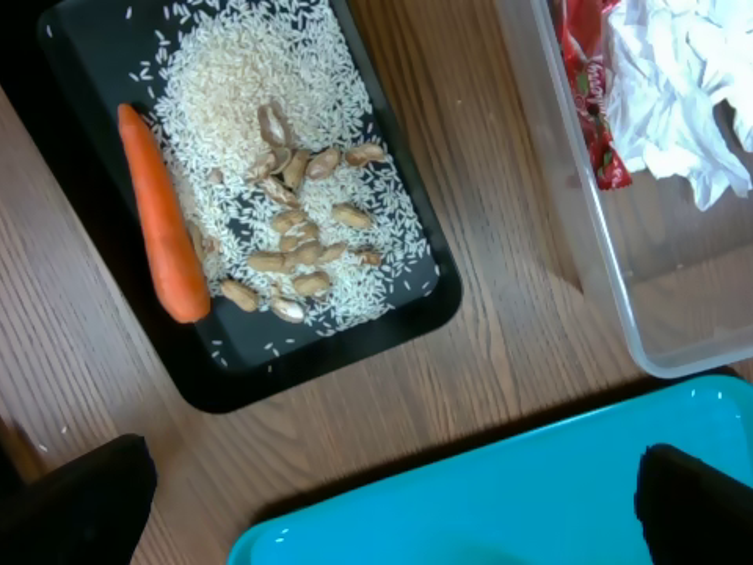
- the carrot at (x=178, y=273), width
Measure in centimetres. Roughly is fine.
- 2 centimetres
- Could you tell me how long the carrot at (x=178, y=273) is in the real world, in centimetres? Roughly is fine.
- 13 centimetres
- What distance separates the carrot at (x=178, y=273) from the red wrapper at (x=585, y=32), in centimetres? Roughly is fine.
- 27 centimetres
